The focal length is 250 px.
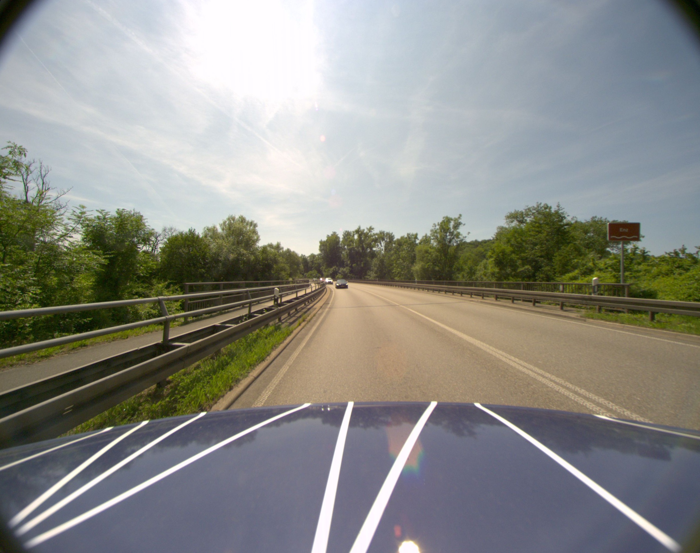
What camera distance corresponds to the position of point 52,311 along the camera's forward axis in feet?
23.0

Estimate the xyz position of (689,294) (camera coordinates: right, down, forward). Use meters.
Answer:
(10.47, 0.47, 7.61)

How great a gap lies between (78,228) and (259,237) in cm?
3414

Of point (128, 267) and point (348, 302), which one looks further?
point (348, 302)

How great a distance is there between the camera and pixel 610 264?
39.1ft

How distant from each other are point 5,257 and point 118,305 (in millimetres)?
3695

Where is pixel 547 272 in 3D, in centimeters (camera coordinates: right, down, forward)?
(1909, -71, 2392)

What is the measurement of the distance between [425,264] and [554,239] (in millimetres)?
16874

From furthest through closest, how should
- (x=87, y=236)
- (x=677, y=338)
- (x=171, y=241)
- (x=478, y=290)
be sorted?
1. (x=171, y=241)
2. (x=478, y=290)
3. (x=87, y=236)
4. (x=677, y=338)

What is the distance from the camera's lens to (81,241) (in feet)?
29.0

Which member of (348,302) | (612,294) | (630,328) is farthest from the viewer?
(348,302)

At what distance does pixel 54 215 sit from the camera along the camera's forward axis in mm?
6687

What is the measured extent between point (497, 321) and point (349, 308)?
285 inches

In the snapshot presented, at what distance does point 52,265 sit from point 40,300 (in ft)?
3.07

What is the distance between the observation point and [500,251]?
24.4 meters

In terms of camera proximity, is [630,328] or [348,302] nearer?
[630,328]

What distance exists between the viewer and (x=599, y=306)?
24.5ft

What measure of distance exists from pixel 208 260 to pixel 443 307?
33.5m

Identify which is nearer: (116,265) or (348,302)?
(116,265)

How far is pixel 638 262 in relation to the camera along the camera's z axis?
10996mm

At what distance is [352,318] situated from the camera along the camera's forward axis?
408 inches

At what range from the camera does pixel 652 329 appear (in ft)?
19.6

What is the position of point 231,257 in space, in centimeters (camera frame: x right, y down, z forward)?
(-1660, -302, 3414)
